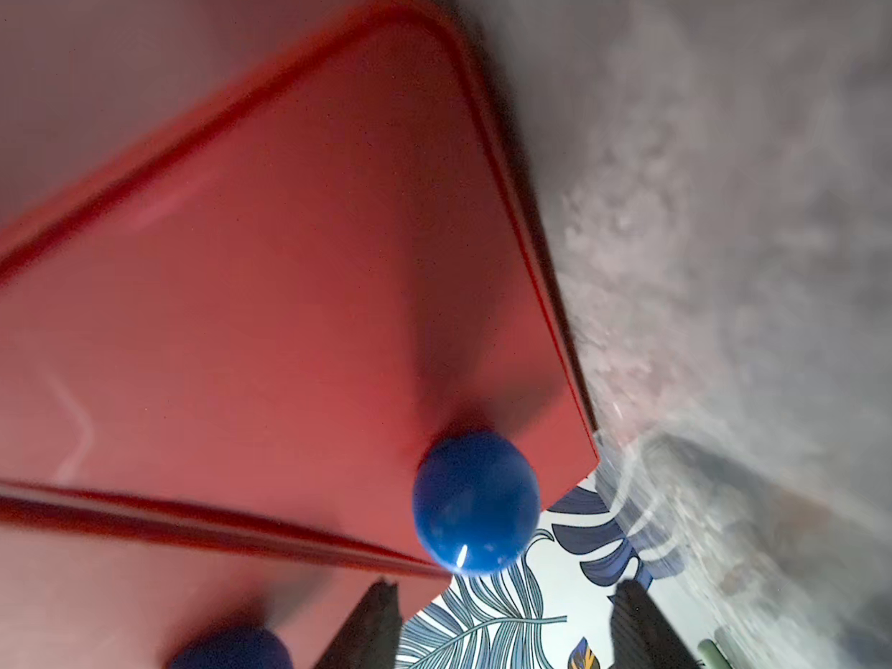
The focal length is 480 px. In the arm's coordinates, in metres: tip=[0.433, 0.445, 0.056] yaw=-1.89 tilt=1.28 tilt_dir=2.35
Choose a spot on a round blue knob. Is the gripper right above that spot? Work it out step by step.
Round blue knob: at (478, 507)
Going straight down, the gripper lands at: (689, 481)
Error right in the picture: about -0.018 m
Error up in the picture: about -0.005 m
Picture right, in the arm's axes = (cos(yaw), sin(yaw)) = (cos(-1.89), sin(-1.89)) = (-0.314, -0.949)
Picture up, in the arm's axes = (-sin(yaw), cos(yaw)) = (0.949, -0.314)
Move = error right * picture right + error up * picture up = -0.018 * (-0.314, -0.949) + (-0.005) * (0.949, -0.314) = (0.001, 0.019) m
New position = tip + move = (0.433, 0.445) + (0.001, 0.019) = (0.434, 0.464) m
Distance to move = sqrt(0.001^2 + 0.019^2) = 0.019 m
Lined up (within 0.02 m)? 0.019 < 0.02, so yes
